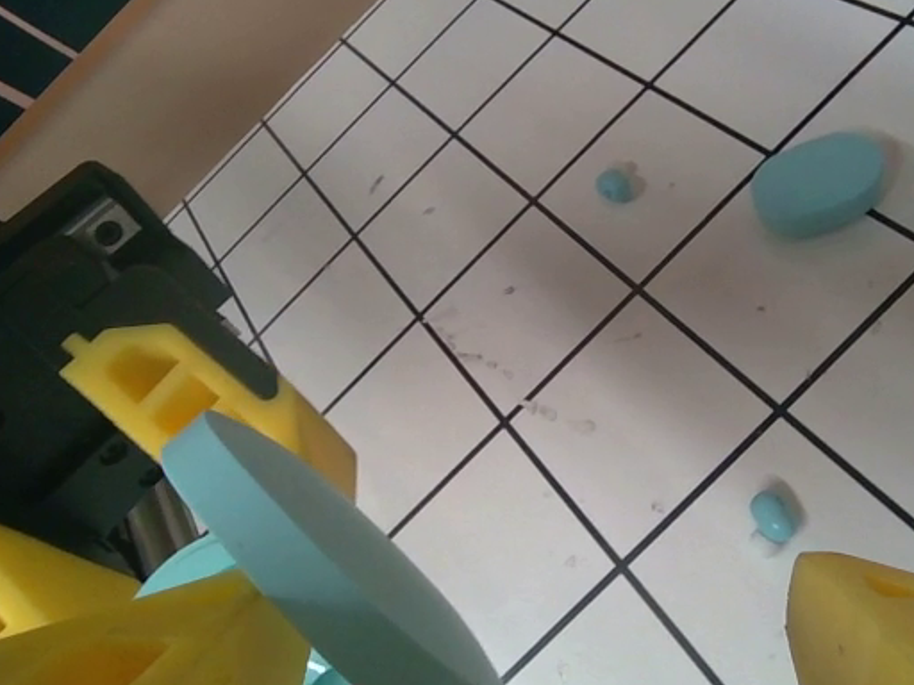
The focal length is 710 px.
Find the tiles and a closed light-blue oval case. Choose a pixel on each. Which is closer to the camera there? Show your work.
Tiles: pixel (618, 182), depth: about 39.9 cm
Closed light-blue oval case: pixel (820, 182), depth: about 32.7 cm
Depths: 32.7 < 39.9
Closer to the camera: closed light-blue oval case
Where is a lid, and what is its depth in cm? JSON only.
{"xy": [318, 587], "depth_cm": 7.3}
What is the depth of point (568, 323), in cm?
38.5
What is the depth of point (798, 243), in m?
0.34
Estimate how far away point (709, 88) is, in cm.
40.9
